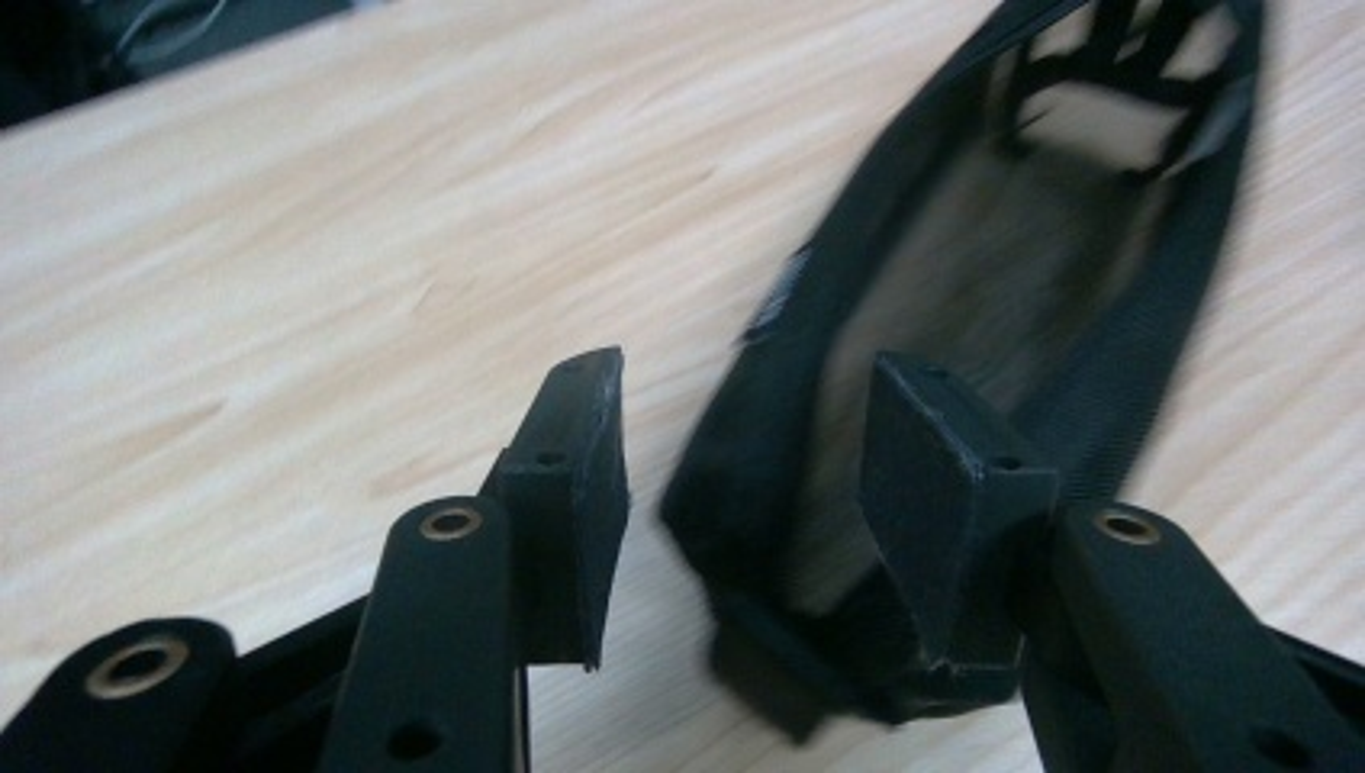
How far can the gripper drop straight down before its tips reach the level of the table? about 7.0 centimeters
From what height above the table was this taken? about 17.1 centimeters
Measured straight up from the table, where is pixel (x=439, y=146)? about 0.0 centimeters
